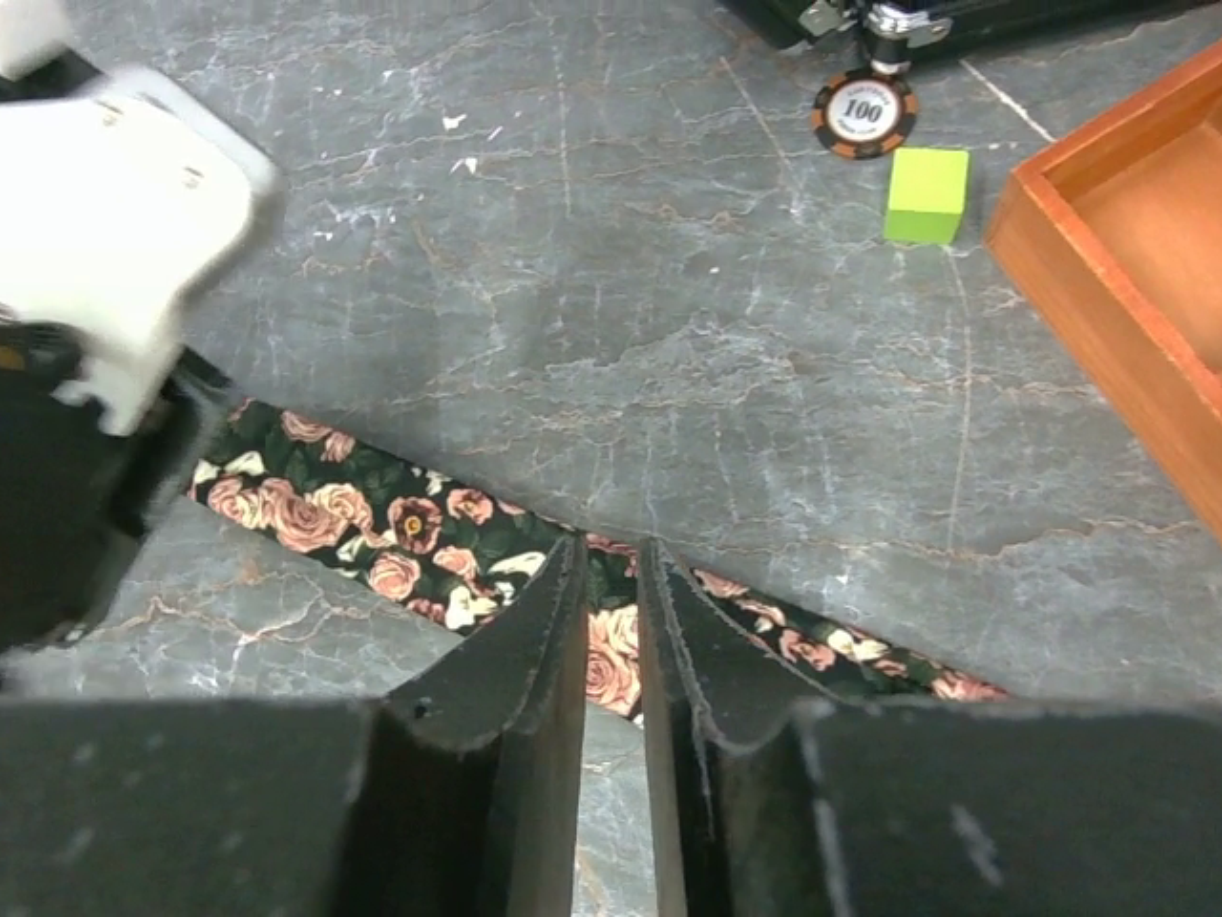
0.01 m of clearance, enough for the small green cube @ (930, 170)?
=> Nope
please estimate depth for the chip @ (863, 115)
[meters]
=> Looks like 0.323 m.
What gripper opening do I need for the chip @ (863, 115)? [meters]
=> I'd estimate 0.039 m.
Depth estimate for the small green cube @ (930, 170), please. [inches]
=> I'd estimate 11.4 in.
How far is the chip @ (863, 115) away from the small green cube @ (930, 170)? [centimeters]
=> Roughly 4.9 cm in a straight line.
